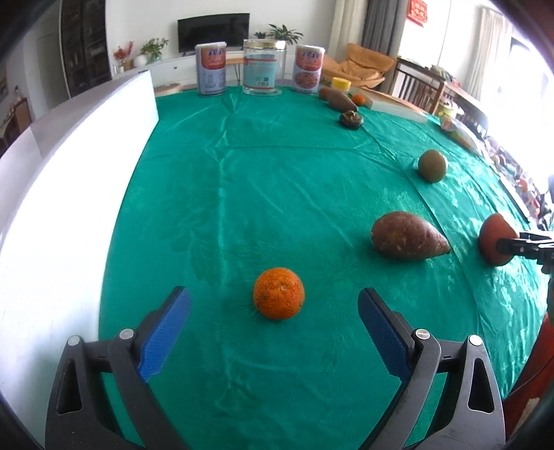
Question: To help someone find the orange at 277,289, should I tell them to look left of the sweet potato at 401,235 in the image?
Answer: yes

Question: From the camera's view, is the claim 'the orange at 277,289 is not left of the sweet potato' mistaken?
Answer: yes

